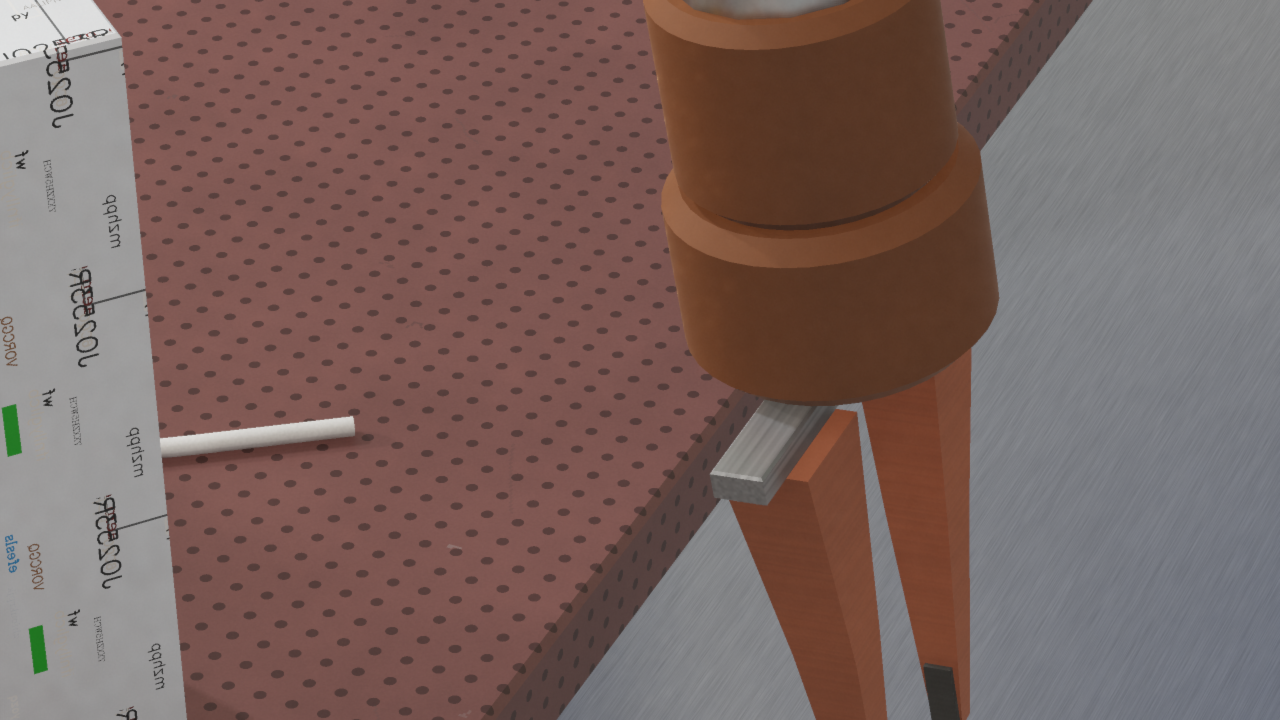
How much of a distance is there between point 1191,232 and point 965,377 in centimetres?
177.9

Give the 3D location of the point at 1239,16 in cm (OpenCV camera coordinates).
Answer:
(39.9, -22.9, 275.5)

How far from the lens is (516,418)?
3.480 ft

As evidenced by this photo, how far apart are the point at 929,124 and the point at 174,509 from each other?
371mm

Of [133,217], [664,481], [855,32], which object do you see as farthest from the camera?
[664,481]

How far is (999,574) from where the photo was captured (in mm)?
2256

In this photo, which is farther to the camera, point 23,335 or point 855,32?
point 23,335

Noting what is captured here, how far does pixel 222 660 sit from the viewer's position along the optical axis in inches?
38.59

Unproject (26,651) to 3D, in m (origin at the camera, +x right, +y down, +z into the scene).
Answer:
(-0.132, 0.063, 0.890)

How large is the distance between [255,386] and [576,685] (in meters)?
0.129

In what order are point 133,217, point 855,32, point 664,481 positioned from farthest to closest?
1. point 664,481
2. point 133,217
3. point 855,32

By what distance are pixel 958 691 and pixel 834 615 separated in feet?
0.237

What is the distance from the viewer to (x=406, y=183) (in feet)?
3.789

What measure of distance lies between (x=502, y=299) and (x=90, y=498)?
0.810ft

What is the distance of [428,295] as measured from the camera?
110.8 cm

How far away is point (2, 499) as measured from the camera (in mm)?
867

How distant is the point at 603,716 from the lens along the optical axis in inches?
85.05

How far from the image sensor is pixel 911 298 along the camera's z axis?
71.5cm

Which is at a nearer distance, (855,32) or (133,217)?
(855,32)

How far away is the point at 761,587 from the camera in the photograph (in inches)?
88.56

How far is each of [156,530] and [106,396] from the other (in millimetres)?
39

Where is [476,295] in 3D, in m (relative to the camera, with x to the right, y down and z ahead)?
(-0.044, -0.017, 1.108)

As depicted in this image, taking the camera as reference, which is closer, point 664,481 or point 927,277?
point 927,277
